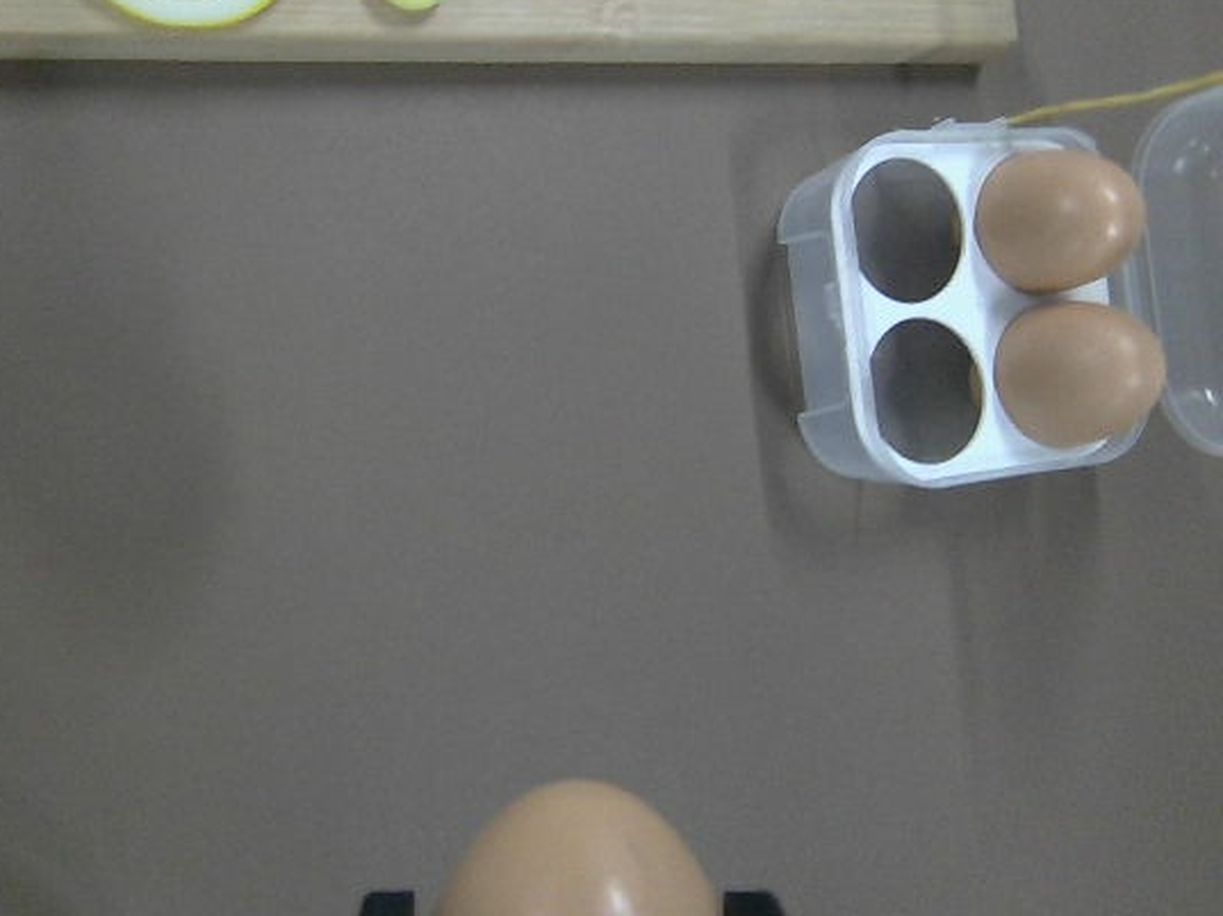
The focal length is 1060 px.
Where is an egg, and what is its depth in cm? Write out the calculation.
Position in the image: (1057, 210)
Edges: (1060, 151), (1060, 290)
Span in the image = 290 − 151 = 139 px
Real span ≈ 4.1 cm
Depth = focal length × real span ÷ span in the image = 1060 × 4.1 ÷ 139 = 31.3 cm
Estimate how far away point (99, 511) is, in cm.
26.8
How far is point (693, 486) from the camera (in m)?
0.317
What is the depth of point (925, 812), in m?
0.331
